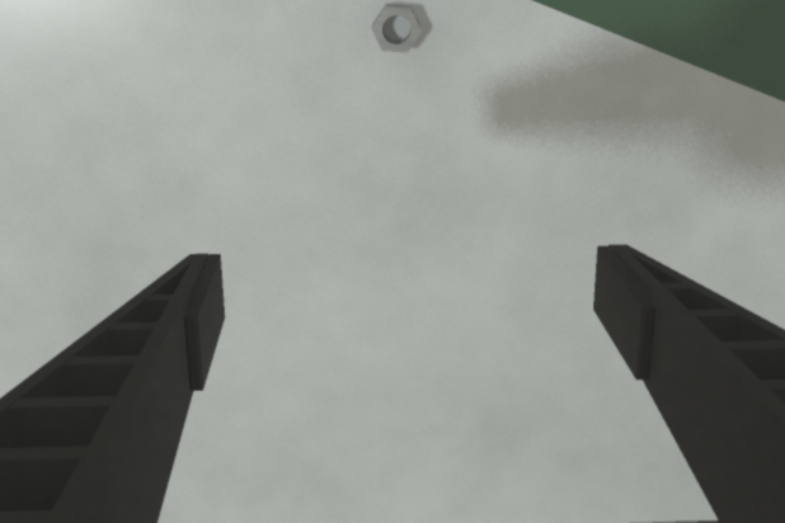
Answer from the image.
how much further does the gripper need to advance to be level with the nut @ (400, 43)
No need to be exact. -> approx. 11 cm
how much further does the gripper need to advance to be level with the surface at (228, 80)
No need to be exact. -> approx. 12 cm
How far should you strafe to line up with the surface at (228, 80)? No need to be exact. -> left by 5 cm
